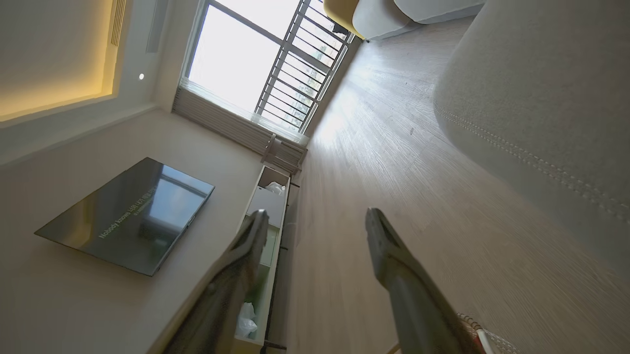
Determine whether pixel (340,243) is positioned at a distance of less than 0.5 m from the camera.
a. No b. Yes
a. No
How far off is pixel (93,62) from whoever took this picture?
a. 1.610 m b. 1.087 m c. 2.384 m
c. 2.384 m
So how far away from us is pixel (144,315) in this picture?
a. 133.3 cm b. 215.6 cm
a. 133.3 cm
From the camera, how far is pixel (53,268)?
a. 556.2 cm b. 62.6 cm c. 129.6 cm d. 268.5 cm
c. 129.6 cm
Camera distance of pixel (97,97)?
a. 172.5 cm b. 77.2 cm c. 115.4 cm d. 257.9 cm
d. 257.9 cm
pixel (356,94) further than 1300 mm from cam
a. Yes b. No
a. Yes
